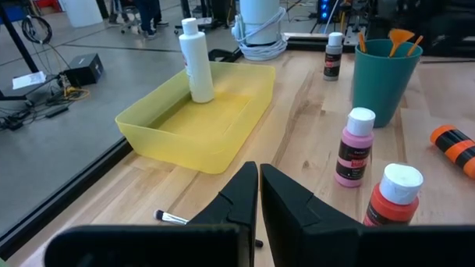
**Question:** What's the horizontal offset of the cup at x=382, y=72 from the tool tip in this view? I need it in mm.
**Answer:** Right: 197 millimeters.

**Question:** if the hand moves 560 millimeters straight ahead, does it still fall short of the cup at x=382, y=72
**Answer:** No.

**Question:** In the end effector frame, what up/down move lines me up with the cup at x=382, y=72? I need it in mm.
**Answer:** Up: 9 millimeters.

